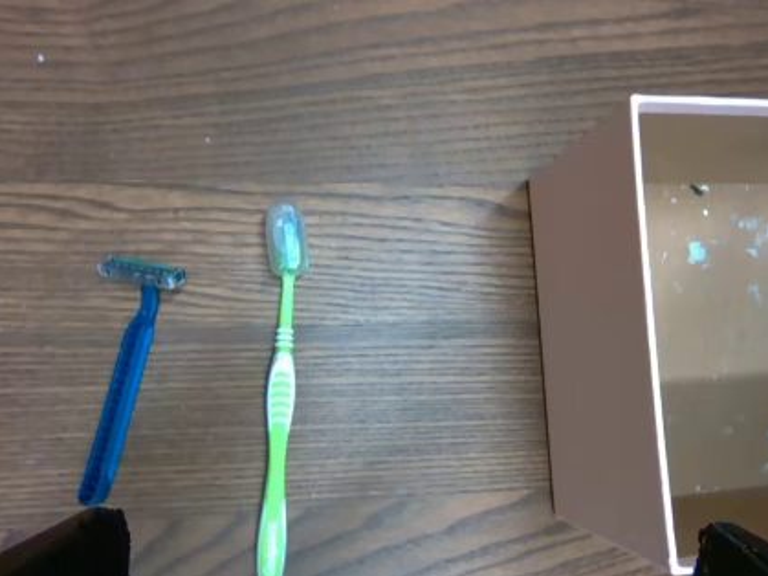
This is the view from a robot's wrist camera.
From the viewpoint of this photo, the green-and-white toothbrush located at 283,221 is 27.8 cm away.
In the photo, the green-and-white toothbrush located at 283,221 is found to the left of the gripper.
